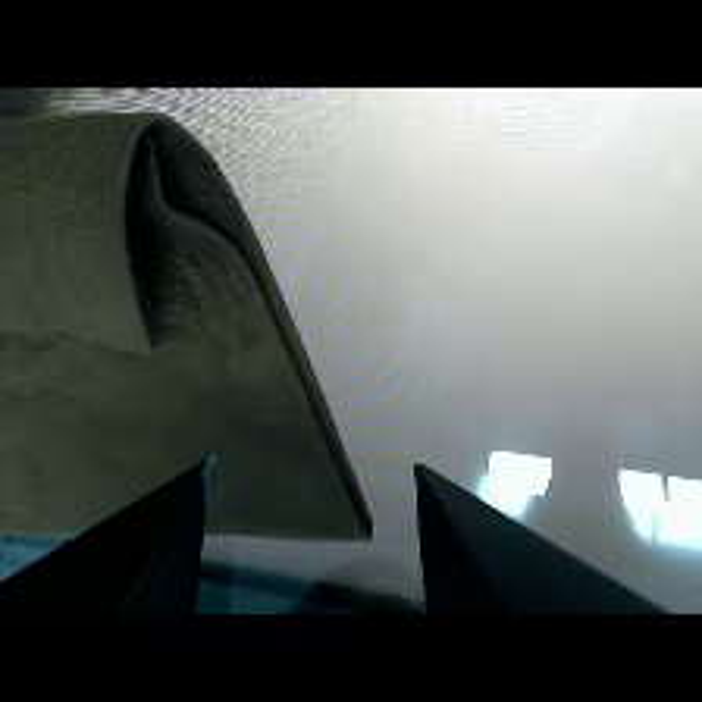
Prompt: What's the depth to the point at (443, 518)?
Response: 169 millimeters.

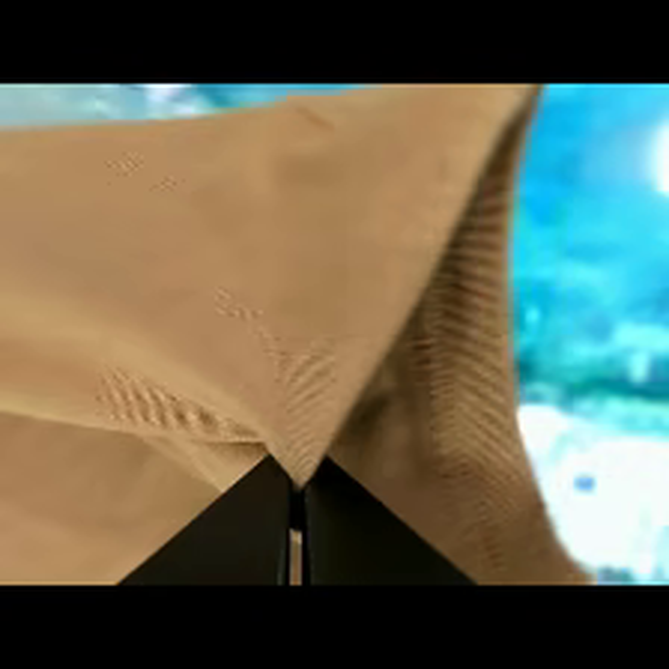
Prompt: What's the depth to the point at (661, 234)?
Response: 197 millimeters.

